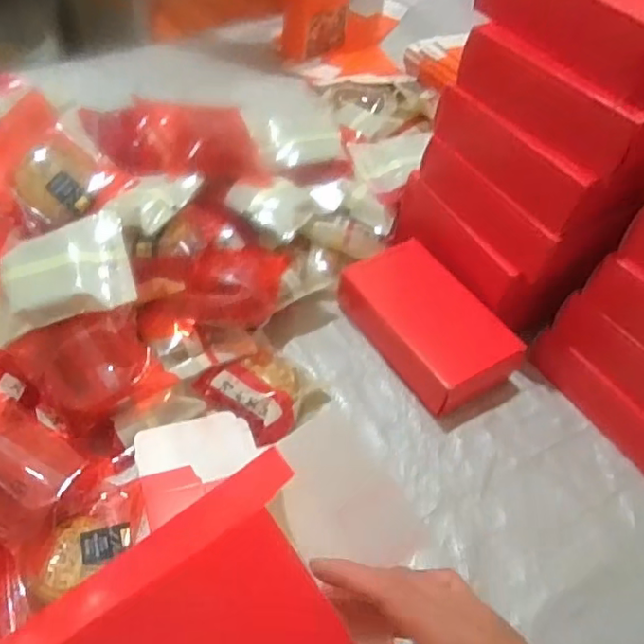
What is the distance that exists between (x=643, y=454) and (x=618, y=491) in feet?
0.130

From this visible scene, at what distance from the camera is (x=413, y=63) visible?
92.1 centimetres

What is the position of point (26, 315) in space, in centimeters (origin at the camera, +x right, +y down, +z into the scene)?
(-25.1, -0.5, 47.8)

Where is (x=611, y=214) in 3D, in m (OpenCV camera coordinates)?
(0.229, -0.083, 0.507)

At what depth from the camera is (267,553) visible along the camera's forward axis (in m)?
0.262

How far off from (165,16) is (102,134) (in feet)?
1.957

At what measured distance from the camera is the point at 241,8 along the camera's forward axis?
109.7 cm

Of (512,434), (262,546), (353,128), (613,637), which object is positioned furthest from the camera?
(353,128)

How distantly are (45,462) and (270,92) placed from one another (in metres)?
0.674

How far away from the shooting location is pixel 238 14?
110.7cm

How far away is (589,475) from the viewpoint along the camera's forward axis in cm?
54.3

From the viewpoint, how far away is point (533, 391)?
0.594m

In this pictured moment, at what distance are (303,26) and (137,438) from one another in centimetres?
72.1

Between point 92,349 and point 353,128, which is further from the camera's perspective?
point 353,128

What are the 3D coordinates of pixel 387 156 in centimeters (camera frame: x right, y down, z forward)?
(7.3, -18.9, 71.5)

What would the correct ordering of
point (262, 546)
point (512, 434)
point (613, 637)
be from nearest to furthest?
point (262, 546), point (613, 637), point (512, 434)

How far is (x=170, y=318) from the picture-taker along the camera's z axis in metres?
0.538

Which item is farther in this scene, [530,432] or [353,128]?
[353,128]

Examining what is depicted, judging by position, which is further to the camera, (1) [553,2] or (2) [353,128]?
(2) [353,128]

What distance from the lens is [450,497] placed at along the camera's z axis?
0.507 m

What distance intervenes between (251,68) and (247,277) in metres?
0.542

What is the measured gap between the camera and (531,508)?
0.507 m

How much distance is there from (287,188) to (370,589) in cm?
46.3
